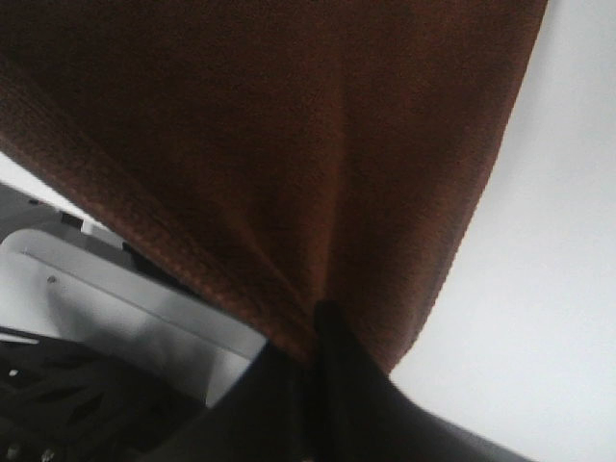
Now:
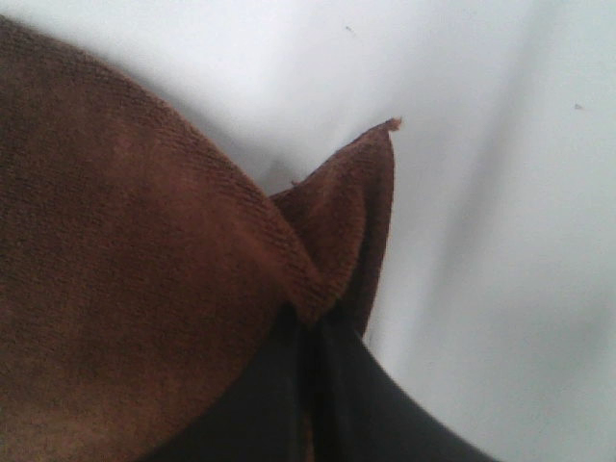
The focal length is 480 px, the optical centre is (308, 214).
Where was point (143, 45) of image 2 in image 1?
out of view
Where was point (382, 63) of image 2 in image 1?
out of view
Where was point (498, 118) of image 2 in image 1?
out of view
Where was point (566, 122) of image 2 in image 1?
out of view
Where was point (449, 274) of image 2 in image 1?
out of view
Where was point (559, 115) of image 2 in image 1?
out of view
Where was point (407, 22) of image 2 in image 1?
out of view
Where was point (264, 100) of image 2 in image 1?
out of view
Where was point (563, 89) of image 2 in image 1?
out of view
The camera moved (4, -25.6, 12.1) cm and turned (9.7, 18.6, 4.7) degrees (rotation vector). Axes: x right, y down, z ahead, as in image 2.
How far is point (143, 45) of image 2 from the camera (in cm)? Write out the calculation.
Match in image 1: out of view, so can't triangulate
Depth ≈ 15.4 cm
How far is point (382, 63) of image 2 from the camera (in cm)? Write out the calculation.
Match in image 1: out of view, so can't triangulate
Depth ≈ 16.6 cm
